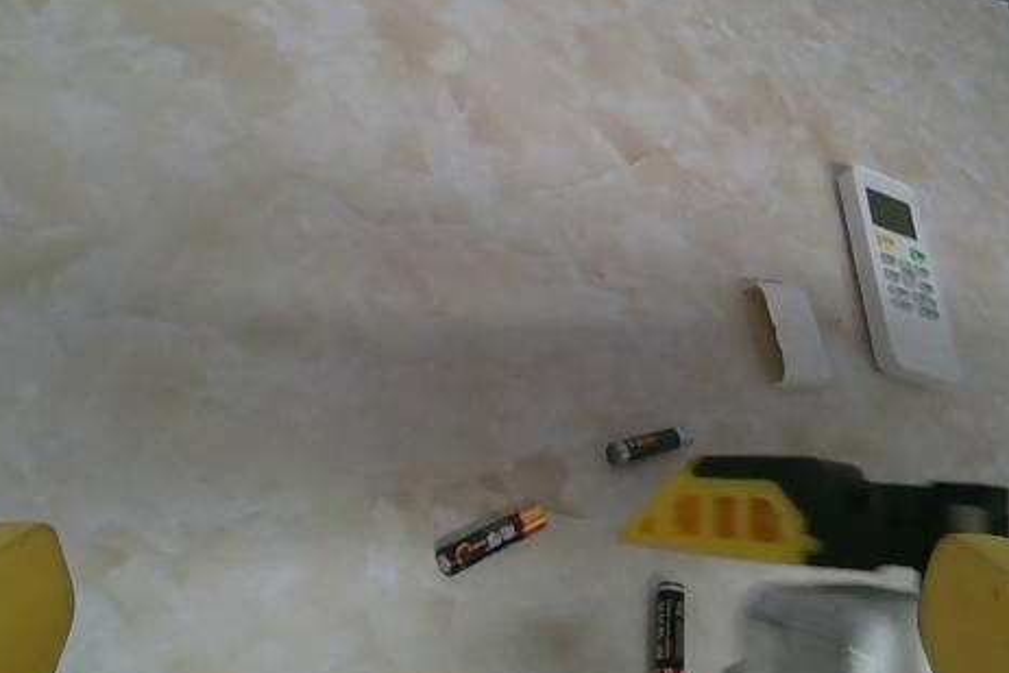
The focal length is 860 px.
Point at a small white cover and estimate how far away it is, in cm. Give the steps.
Location: (787, 334)
Opposite edges: (779, 284), (809, 386)
Apparent span = √((809 - 779)² + (386 - 284)²) = 106 px
True span ≈ 5.4 cm
Distance = focal length × true span / apparent span = 860 × 5.4 / 106 = 43.8 cm
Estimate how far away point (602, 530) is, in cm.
33.3
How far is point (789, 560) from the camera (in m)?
0.20
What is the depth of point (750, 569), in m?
0.36
